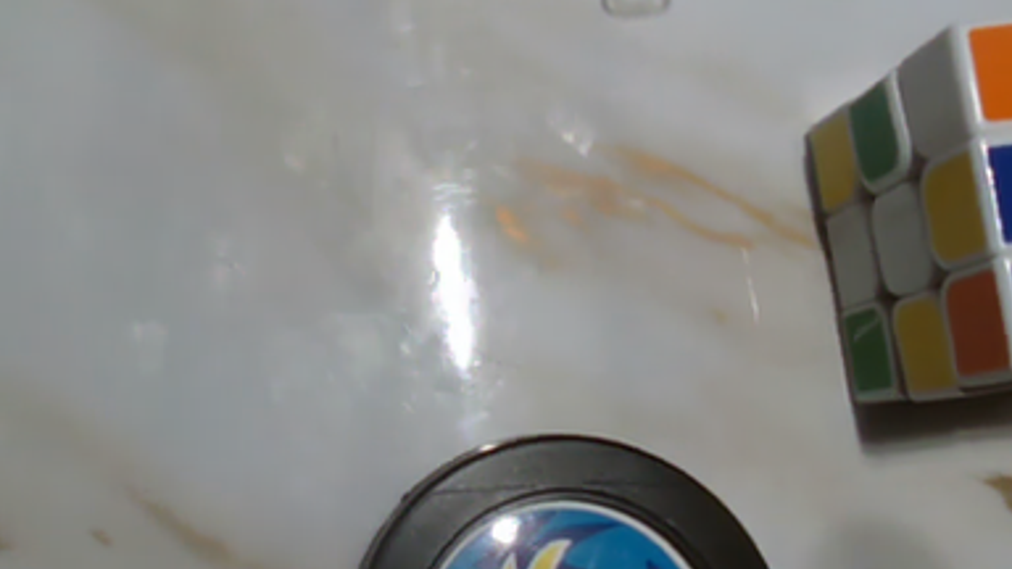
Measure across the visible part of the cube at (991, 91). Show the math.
Physical span ≈ 1.6 cm
Endpoints: (975, 28), (1001, 130)
Apparent span = √((1001 - 975)² + (130 - 28)²) = 105 px
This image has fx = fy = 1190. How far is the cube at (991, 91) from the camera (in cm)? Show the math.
Depth = focal length · physical span / apparent span = 1190 · 1.6 / 105 = 18.1 cm
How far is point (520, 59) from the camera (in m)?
0.240
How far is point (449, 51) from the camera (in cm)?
24.0
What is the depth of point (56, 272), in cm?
23.6
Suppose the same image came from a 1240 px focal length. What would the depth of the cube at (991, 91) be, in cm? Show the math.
Depth = focal length · physical span / apparent span = 1240 · 1.6 / 105 = 18.9 cm
